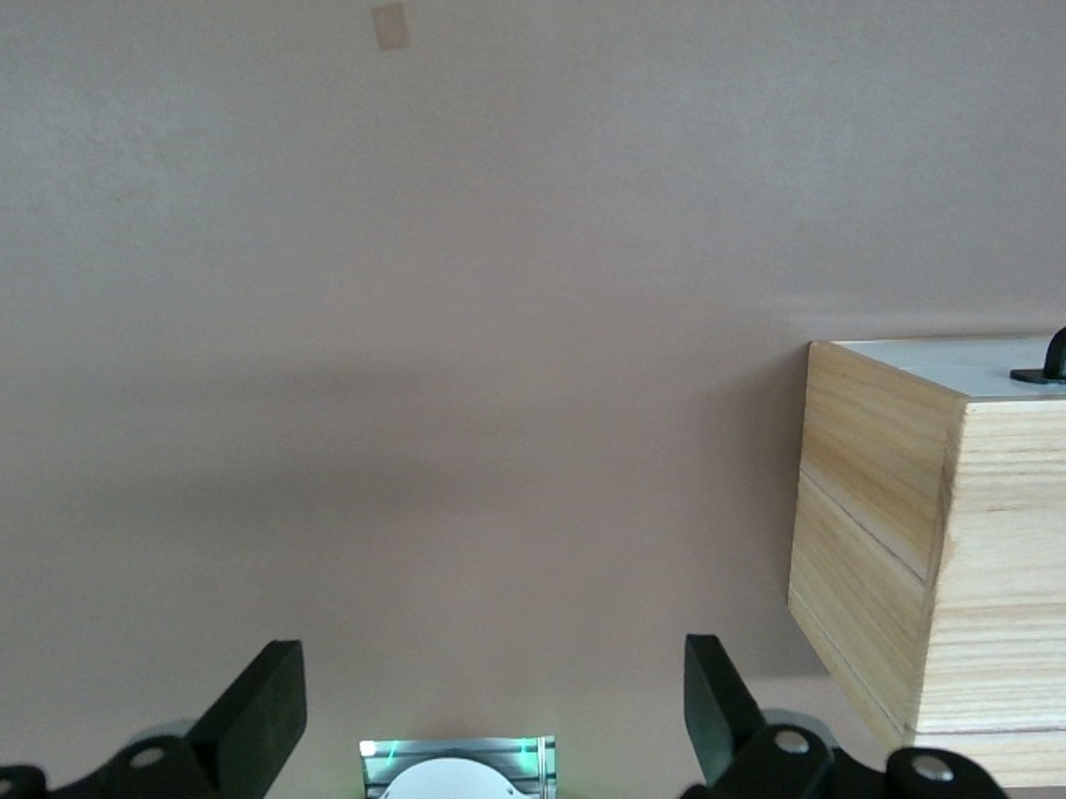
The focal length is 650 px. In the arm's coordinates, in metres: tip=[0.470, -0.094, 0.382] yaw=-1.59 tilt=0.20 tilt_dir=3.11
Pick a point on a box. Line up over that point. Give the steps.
Box: at (926, 583)
Spot straight below the gripper: (526, 351)
Error right in the image ≈ 0.237 m
Error up in the image ≈ -0.103 m
Image right, in the arm's axes = (cos(yaw), sin(yaw)) = (cos(-1.59), sin(-1.59)) = (-0.019, -1.000)
Image up, in the arm's axes = (-sin(yaw), cos(yaw)) = (1.000, -0.019)
Move = error right × image right + error up × image up = 0.237 × (-0.019, -1.000) + (-0.103) × (1.000, -0.019) = (-0.108, -0.235) m
Goal = tip + move = (0.470, -0.094) + (-0.108, -0.235) = (0.362, -0.329) m
Length of the move = √((-0.108)² + (-0.235)²) = 0.259 m
Lined up before the move (within 0.02 m)? 0.259 ≥ 0.02, so no
